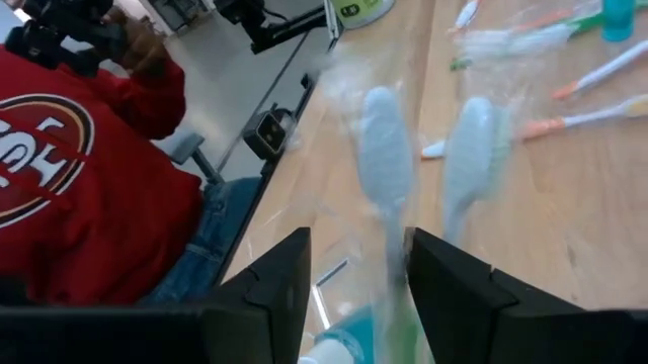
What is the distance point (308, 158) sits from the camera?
0.40 meters

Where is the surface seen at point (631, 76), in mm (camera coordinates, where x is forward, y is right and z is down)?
(252, 238, -84)

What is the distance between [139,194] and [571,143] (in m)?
0.68

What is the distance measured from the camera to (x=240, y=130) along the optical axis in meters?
2.60

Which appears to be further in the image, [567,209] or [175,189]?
[175,189]

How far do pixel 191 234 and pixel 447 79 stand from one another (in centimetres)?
60.8

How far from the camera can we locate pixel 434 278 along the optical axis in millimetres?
79

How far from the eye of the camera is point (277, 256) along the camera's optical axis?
0.08m

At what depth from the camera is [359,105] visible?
41.9 cm

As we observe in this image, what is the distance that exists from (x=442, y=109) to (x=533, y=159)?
0.11 m

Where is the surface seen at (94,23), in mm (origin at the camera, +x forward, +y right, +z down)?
(469, -335, -233)

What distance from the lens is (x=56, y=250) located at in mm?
541

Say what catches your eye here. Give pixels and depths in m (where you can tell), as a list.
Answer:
- clear packet [406, 161]
- brush heads [385, 152]
- red shirt [91, 173]: 0.567 m

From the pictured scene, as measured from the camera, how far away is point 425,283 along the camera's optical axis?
8.5cm

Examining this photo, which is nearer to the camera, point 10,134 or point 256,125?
point 256,125

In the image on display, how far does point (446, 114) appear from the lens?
1.075 ft

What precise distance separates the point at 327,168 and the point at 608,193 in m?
0.24

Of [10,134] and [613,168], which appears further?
[10,134]
